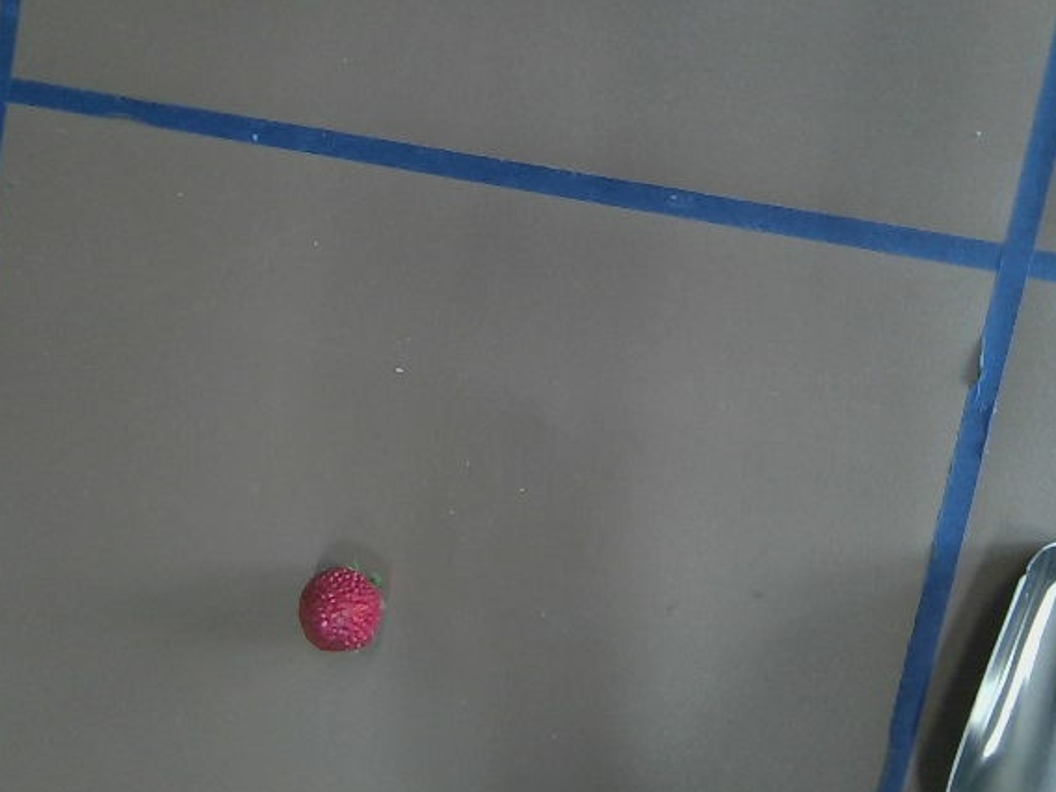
Q1. Using the wrist camera's axes, express the position of the metal scoop at column 1047, row 768 relative to the strawberry at column 341, row 599 as left/right, up/down and forward/back distances.
Options: right by 25 centimeters; down by 5 centimeters; back by 2 centimeters | left by 25 centimeters; up by 5 centimeters; back by 2 centimeters | right by 25 centimeters; up by 5 centimeters; back by 2 centimeters | left by 25 centimeters; down by 5 centimeters; back by 2 centimeters
A1. right by 25 centimeters; down by 5 centimeters; back by 2 centimeters

Q2. Would the gripper, opening to 6 centimeters, be wide enough for the strawberry at column 341, row 599?
Options: No | Yes
A2. Yes

